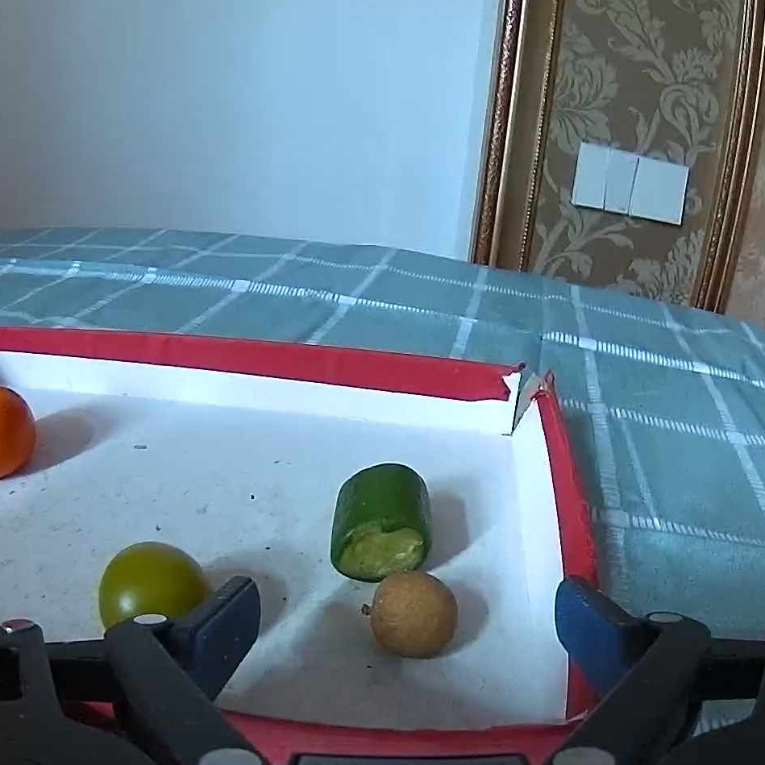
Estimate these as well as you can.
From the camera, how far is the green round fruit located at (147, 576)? 15 cm
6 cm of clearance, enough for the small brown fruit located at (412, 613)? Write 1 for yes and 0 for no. 1
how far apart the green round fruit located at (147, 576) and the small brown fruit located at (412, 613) 7 cm
